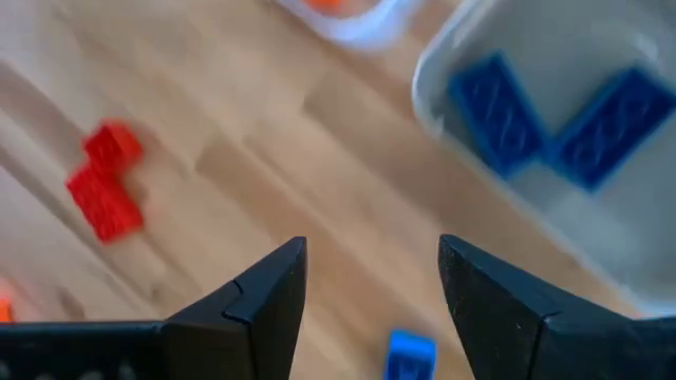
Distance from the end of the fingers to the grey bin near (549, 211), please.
16.8 centimeters.
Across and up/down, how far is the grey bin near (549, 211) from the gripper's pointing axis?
12.4 centimeters to the right, then 3.5 centimeters down.
